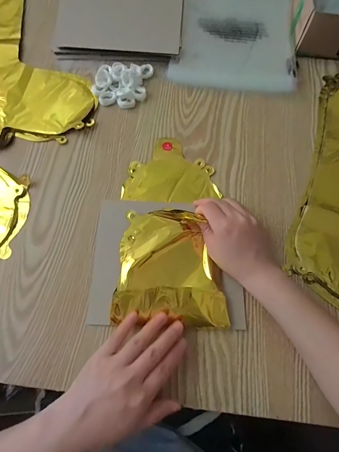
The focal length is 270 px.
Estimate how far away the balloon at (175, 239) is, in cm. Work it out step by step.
Edges: (176, 139), (170, 316)
Physical size ≈ 21.8 cm
Size in the image = √((176 - 170)² + (316 - 139)²) = 177 px
Depth = focal length × physical size / size in the image = 270 × 21.8 / 177 = 33.3 cm
